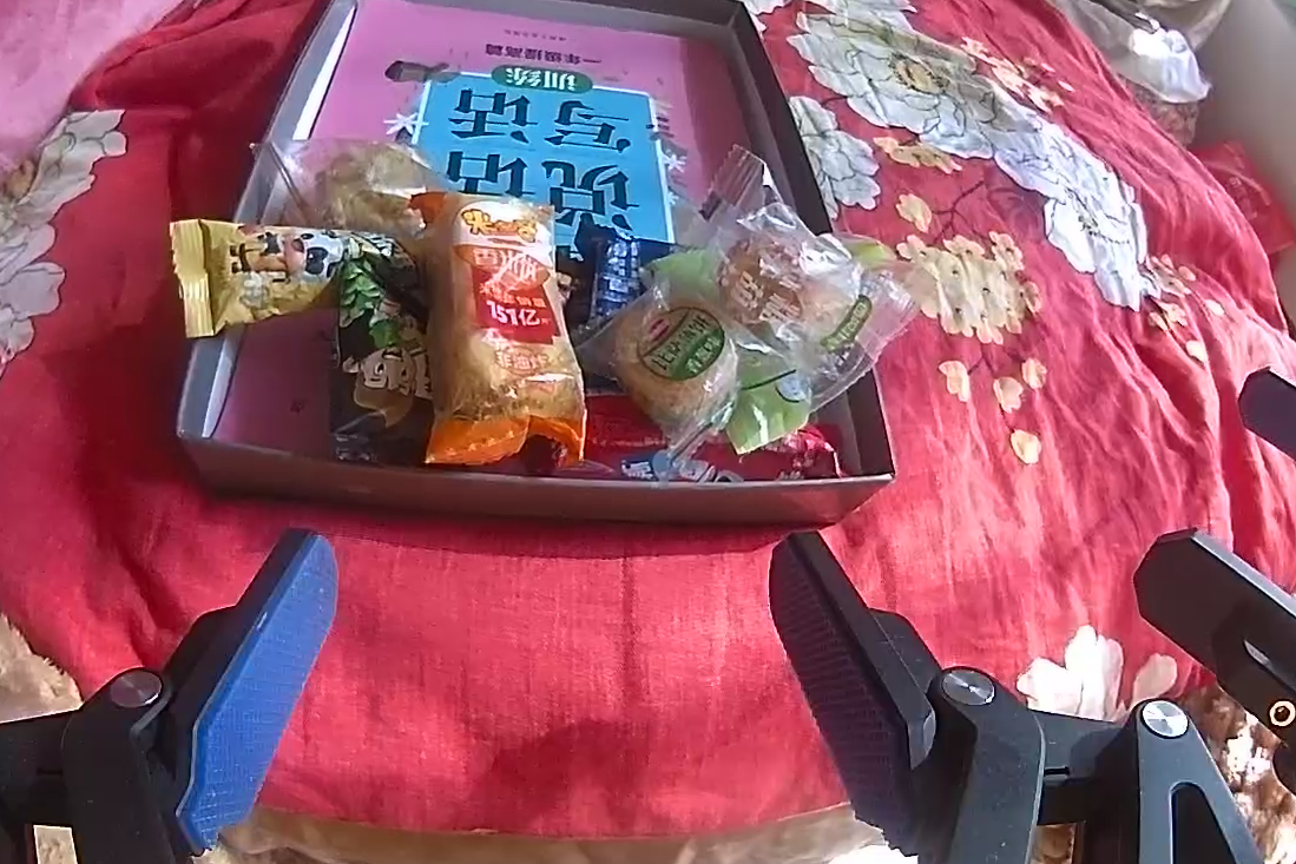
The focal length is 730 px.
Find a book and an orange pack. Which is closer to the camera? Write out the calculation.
Book: at (538, 105), depth ~ 34.0 cm
Orange pack: at (495, 334), depth ~ 19.8 cm
Depths: 19.8 < 34.0
Answer: orange pack
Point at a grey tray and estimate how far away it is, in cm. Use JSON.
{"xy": [777, 116], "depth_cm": 33.0}
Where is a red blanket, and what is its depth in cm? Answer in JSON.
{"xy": [1047, 369], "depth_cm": 28.9}
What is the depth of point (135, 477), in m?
0.21
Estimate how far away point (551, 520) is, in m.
0.22
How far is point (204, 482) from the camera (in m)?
0.21
